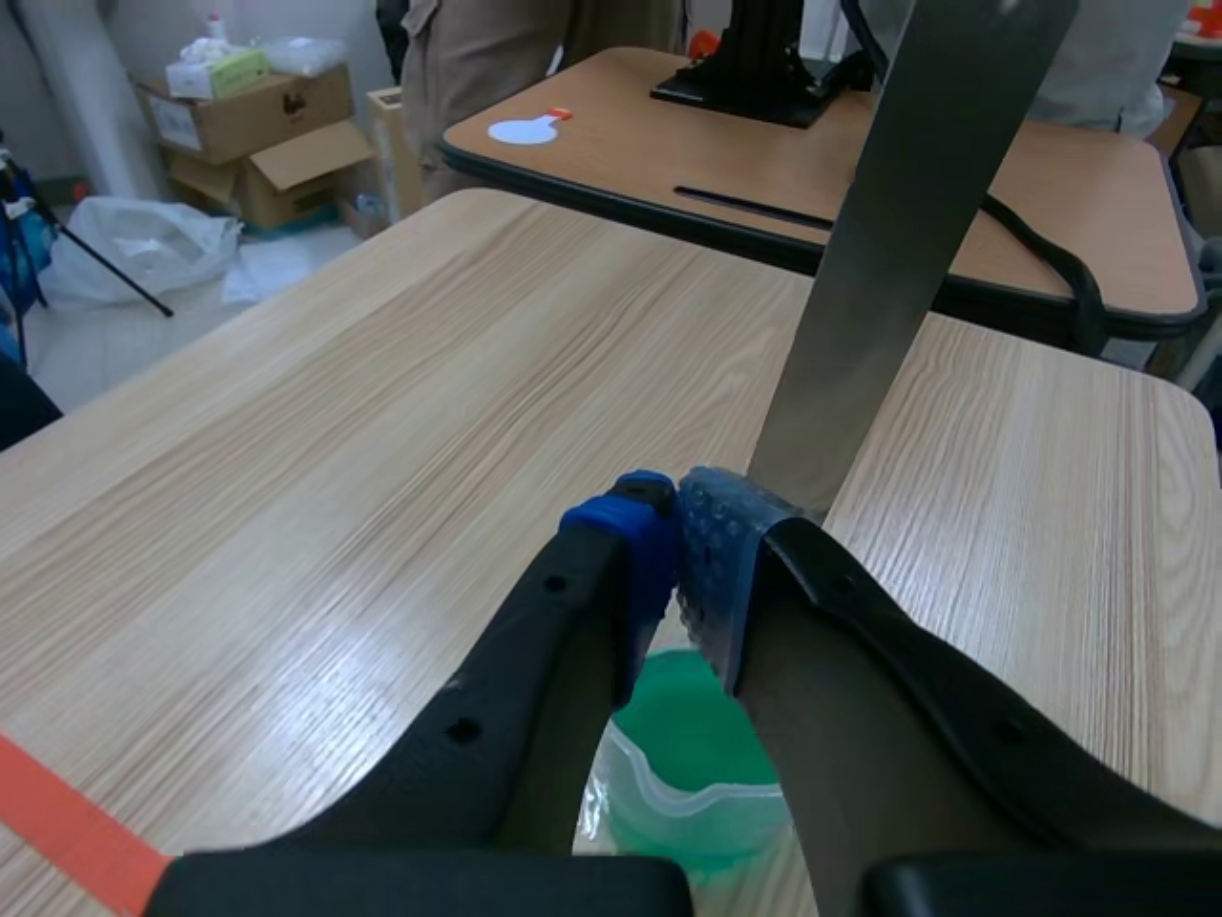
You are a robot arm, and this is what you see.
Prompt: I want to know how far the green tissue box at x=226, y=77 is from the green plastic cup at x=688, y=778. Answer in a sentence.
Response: Going straight from the green tissue box at x=226, y=77 to the green plastic cup at x=688, y=778 covers 223.8 cm.

